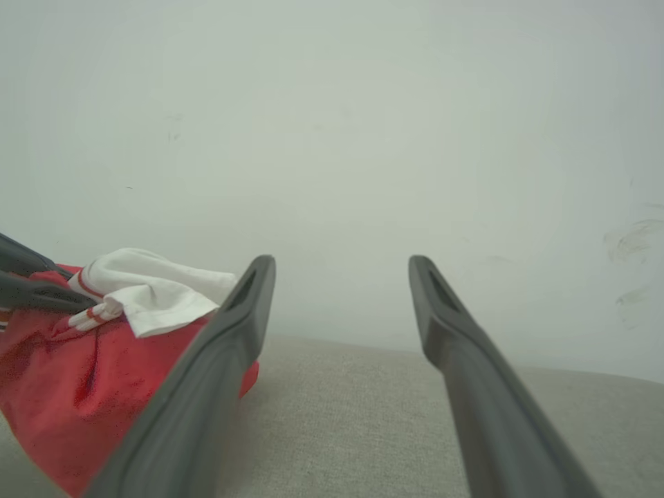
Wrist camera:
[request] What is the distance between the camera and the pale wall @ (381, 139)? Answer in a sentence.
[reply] The range from the camera to the pale wall @ (381, 139) is 50.9cm.
